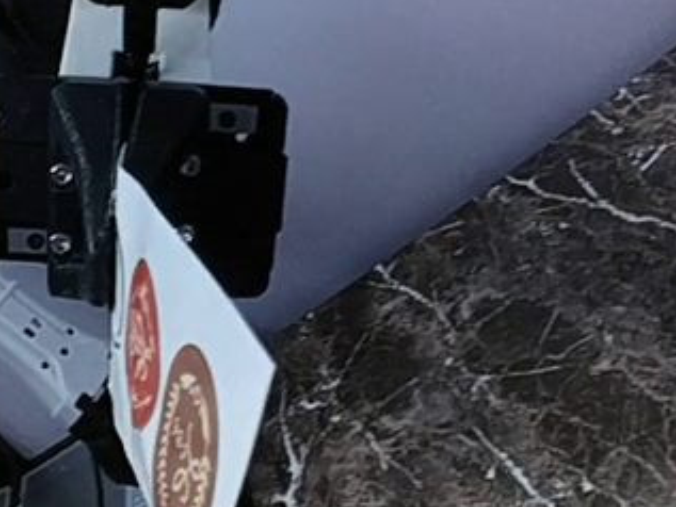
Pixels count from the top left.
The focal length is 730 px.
Q1. In terms of distance from the camera, by what margin does pixel (421, 220) exceed pixel (24, 188)? Answer in centimetres. Roughly is fine. Write numbers in words.
A1. fifty-seven centimetres

Q2. As seen in the photo, which lies farther from the camera: pixel (24, 501) or pixel (553, 501)?
A2. pixel (24, 501)

Q3. In terms of depth, which comes first from the camera: pixel (143, 252) or pixel (429, 282)?
A3. pixel (143, 252)

Q4. Check whether the distance from the camera to pixel (406, 412) is below 29 centimetres. True or false?
A4. false

Q5. What is the Euclidean distance between pixel (421, 220) and pixel (24, 501)? Answer in centimetres. Roughly is fine. Write numbers in words.
A5. fifty-four centimetres

